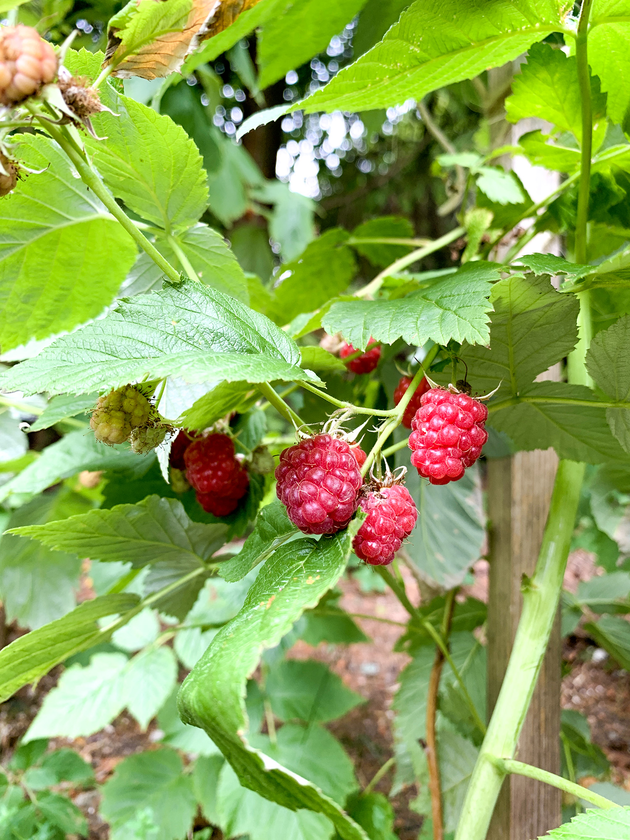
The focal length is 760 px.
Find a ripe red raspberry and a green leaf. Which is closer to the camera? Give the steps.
Ripe red raspberry: at (447, 435), depth ≈ 17.4 cm
Green leaf: at (132, 534), depth ≈ 23.1 cm
Compare the depths: 17.4 < 23.1
Closer to the camera: ripe red raspberry
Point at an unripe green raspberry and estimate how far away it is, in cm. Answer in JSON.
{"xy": [119, 414], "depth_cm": 18.4}
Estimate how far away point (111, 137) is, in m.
0.193
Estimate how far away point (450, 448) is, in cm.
17.4
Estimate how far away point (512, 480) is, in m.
0.305
